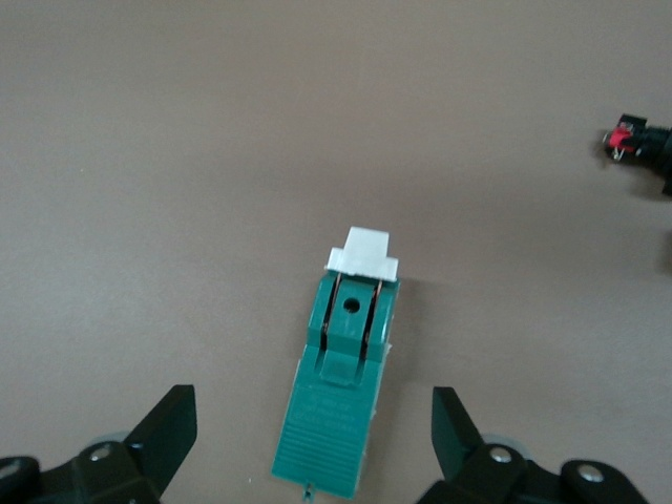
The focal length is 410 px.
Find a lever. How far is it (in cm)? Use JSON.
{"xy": [362, 255], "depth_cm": 22.0}
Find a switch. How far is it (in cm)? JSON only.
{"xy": [341, 411], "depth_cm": 20.7}
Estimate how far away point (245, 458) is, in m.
0.228
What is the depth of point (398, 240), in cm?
27.5
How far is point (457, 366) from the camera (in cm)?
24.0
